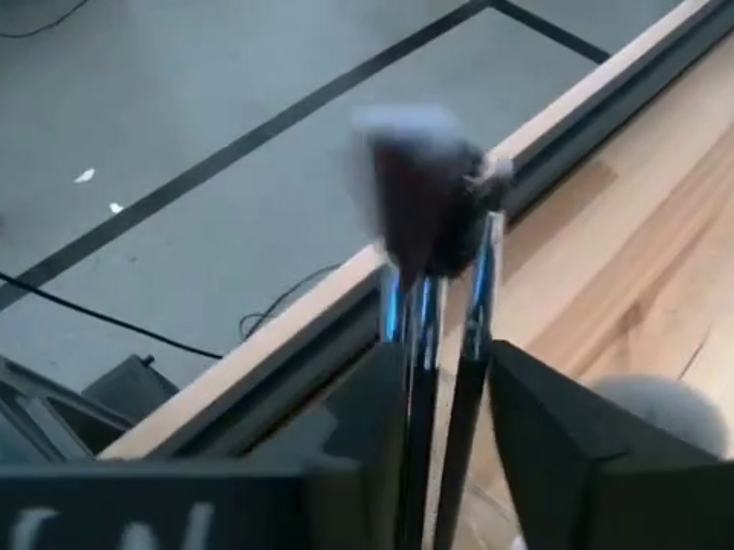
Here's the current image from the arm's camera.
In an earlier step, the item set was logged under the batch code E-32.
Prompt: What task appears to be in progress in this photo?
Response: The gripper appears to be handling a group of brushes.

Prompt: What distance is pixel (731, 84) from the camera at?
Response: approximately 0.270 m

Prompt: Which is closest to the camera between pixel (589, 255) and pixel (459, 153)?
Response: pixel (459, 153)

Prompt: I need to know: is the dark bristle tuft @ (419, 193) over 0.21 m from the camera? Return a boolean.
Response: false

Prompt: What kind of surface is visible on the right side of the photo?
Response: A light-toned wooden surface with visible grain is on the right side.

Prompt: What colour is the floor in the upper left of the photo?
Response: Grey, with dark lines

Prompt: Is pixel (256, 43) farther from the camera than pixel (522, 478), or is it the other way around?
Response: pixel (256, 43)

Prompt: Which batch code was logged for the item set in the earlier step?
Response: The batch code logged for the item set was E-32.

